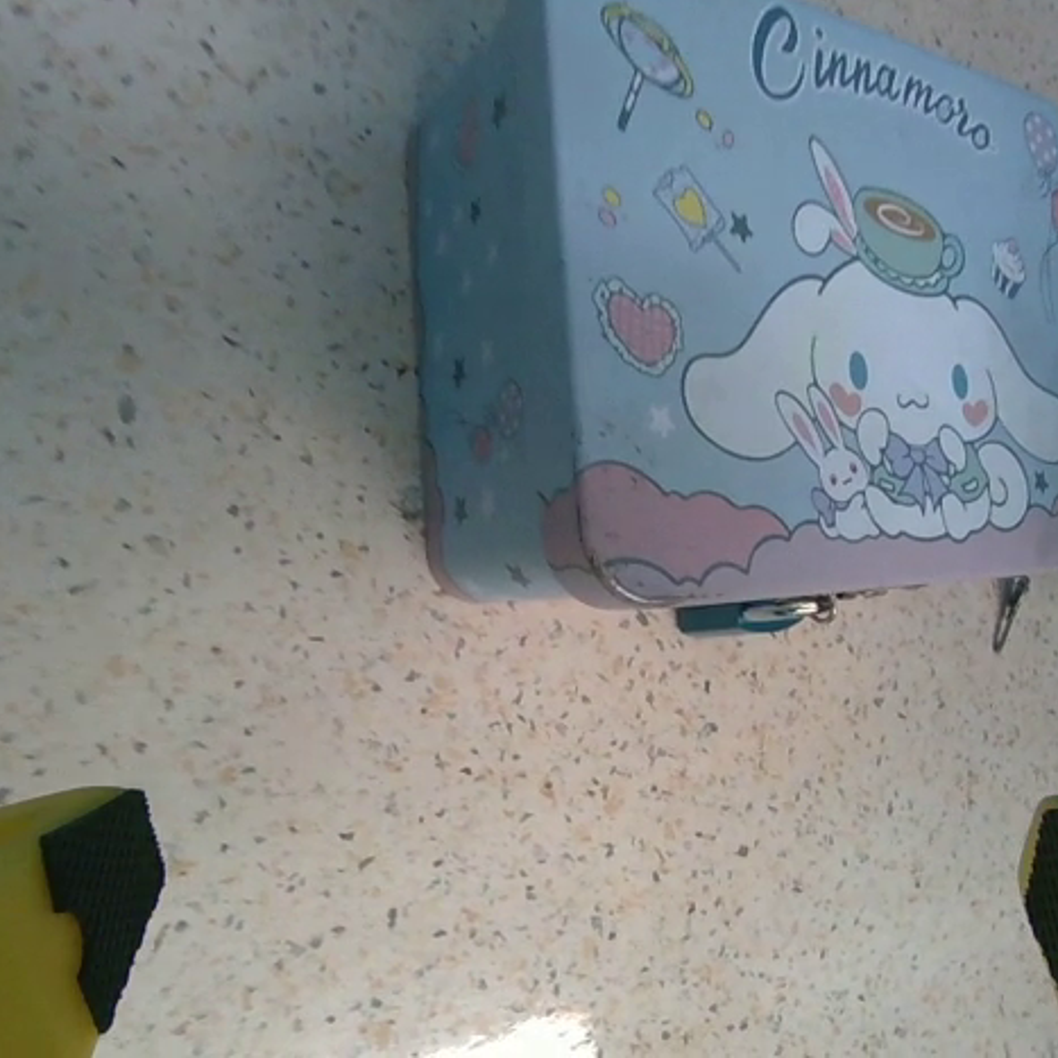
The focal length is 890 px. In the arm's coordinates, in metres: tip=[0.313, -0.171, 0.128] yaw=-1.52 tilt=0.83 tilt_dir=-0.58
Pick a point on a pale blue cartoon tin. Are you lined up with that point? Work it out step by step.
Pale blue cartoon tin: pixel (755, 259)
Spot straight below the gripper: (291, 745)
Offset right in the image ≈ 0.064 m
Offset up in the image ≈ 0.097 m
Image right, in the arm's axes = (cos(yaw), sin(yaw)) = (cos(-1.52), sin(-1.52)) = (0.051, -0.999)
Image up, in the arm's axes = (-sin(yaw), cos(yaw)) = (0.999, 0.051)
Move = offset right × image right + offset up × image up = 0.064 × (0.051, -0.999) + 0.097 × (0.999, 0.051) = (0.100, -0.059) m
Target = tip + move = (0.313, -0.171) + (0.100, -0.059) = (0.413, -0.230) m
Length of the move = √(0.100² + (-0.059)²) = 0.116 m
Lined up (within 0.02 m)? 0.116 ≥ 0.02, so no
